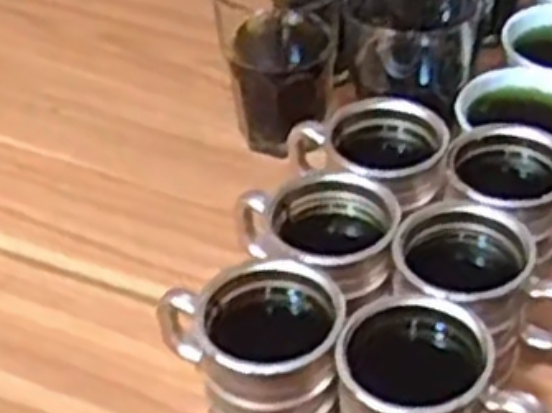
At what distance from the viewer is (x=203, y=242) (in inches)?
26.36

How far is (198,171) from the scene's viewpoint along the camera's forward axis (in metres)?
0.732

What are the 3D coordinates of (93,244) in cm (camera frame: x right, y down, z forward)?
(-12.0, 2.5, 67.5)

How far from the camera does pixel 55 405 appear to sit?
0.575 meters

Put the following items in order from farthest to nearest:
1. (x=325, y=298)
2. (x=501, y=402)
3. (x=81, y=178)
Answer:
1. (x=81, y=178)
2. (x=325, y=298)
3. (x=501, y=402)

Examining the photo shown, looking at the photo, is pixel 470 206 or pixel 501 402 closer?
pixel 501 402

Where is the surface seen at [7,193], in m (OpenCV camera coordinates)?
(-0.187, -0.009, 0.720)

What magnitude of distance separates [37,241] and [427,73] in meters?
0.290

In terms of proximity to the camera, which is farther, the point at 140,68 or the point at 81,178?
the point at 140,68

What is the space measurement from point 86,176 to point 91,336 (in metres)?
0.157

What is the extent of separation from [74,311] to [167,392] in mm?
93

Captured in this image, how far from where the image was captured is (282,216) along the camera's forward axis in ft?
1.935

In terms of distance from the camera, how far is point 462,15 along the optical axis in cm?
66.5

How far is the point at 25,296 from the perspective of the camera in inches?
25.45

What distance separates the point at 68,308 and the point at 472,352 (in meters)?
0.260

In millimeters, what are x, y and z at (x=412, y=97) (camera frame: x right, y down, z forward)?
(88, -69, 641)

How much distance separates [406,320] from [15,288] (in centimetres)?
26.9

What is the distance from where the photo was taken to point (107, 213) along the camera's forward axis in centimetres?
69.9

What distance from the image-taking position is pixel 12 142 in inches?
29.92

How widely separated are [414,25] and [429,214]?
7.79 inches

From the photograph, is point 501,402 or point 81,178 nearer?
point 501,402

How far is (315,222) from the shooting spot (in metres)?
0.608

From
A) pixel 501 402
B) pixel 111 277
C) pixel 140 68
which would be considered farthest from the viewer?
pixel 140 68
